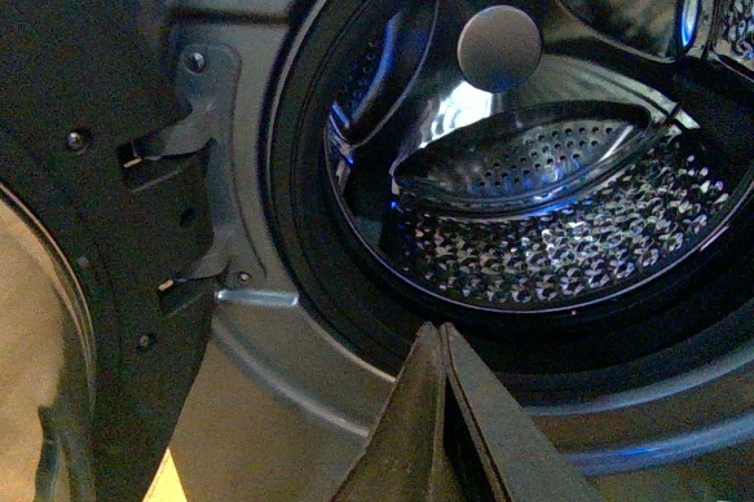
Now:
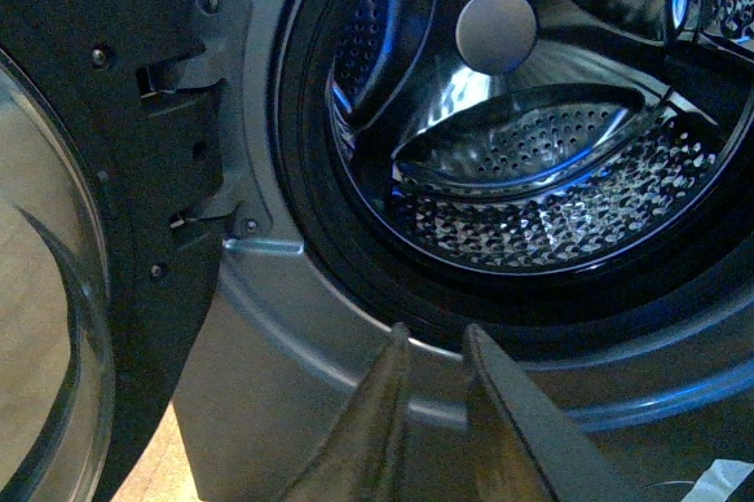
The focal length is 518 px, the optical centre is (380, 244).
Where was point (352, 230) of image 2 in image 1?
[348, 280]
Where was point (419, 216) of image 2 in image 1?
[418, 234]
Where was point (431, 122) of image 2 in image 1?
[431, 136]
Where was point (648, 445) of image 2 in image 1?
[648, 488]
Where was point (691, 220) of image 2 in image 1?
[697, 265]
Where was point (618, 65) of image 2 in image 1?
[625, 79]
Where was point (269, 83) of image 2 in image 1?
[260, 141]
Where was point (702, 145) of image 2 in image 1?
[710, 170]
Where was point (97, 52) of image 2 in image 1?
[73, 135]
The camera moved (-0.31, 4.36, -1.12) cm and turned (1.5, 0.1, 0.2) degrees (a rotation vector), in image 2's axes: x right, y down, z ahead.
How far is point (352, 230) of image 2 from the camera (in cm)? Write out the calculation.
In image 1: (348, 280)
Lens distortion: small
Corrected for the turn = (348, 280) rotated by (-1.5, -0.1, -0.2) degrees = (347, 294)
Disparity in y = 294 - 230 = 64 px
Pixels from centre = 294 - 244 = 50 px
Depth = (focal length * move down - pixels from centre * move ahead) / disparity = (518 * 4.36 - 50 * (-1.12)) / 64 = (2258.48 - (-56)) / 64 = 2314.48 / 64 = 36.2 cm
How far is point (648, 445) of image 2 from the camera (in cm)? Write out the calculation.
In image 1: (648, 488)
Lens distortion: small
Corrected for the turn = (648, 488) rotated by (-1.5, -0.1, -0.2) degrees = (651, 504)
Disparity in y = 504 - 445 = 59 px
Pixels from centre = 504 - 244 = 260 px
Depth = (focal length * move down - pixels from centre * move ahead) / disparity = (518 * 4.36 - 260 * (-1.12)) / 59 = (2258.48 - (-291.2)) / 59 = 2549.68 / 59 = 43.2 cm
